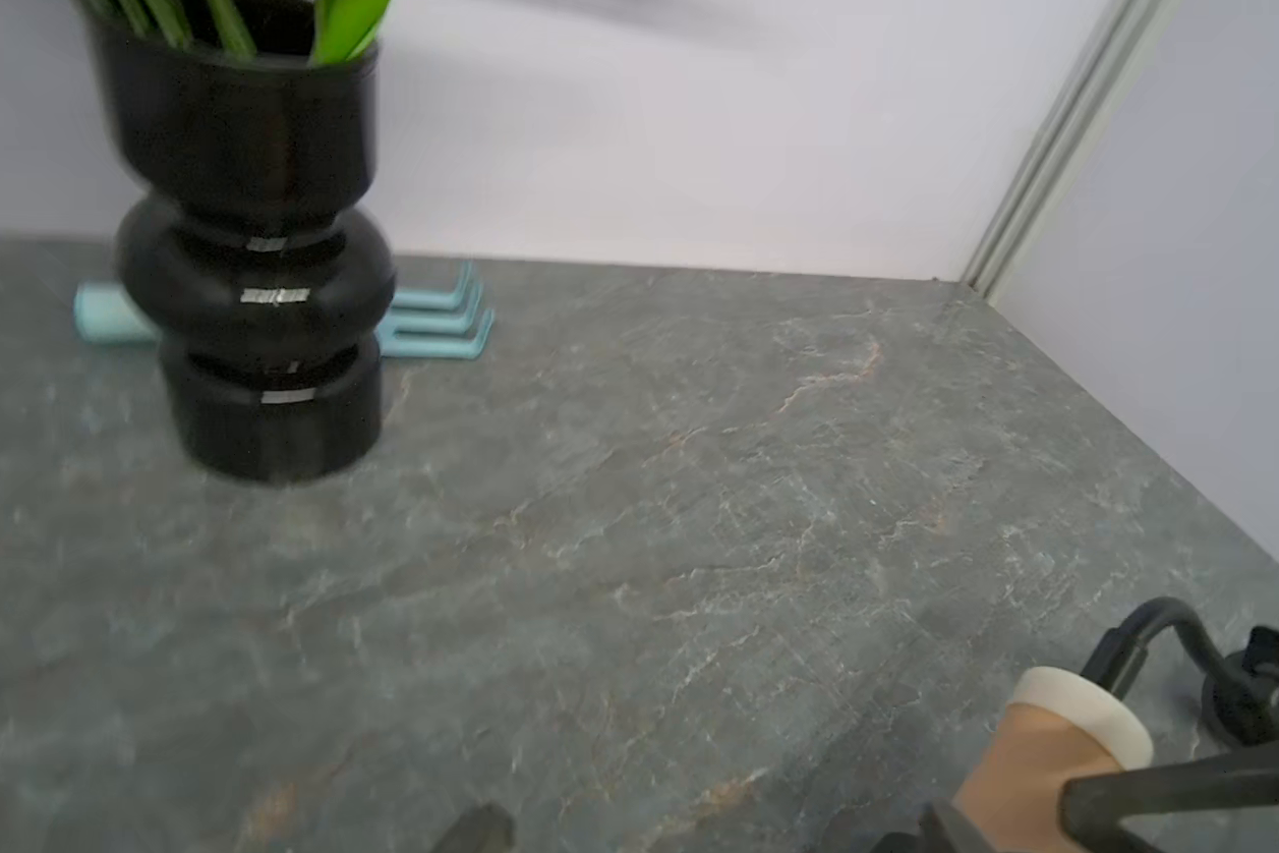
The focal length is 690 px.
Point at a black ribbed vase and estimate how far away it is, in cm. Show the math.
Location: (256, 270)
Endpoints: (231, 62), (298, 481)
Size in the image = √((298 − 231)² + (481 − 62)²) = 424 px
Actual size ≈ 17.1 cm
Distance from the camera = focal length × actual size / size in the image = 690 × 17.1 / 424 = 27.8 cm
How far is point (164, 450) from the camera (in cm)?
32.5
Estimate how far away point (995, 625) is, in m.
0.403
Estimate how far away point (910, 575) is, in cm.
41.3
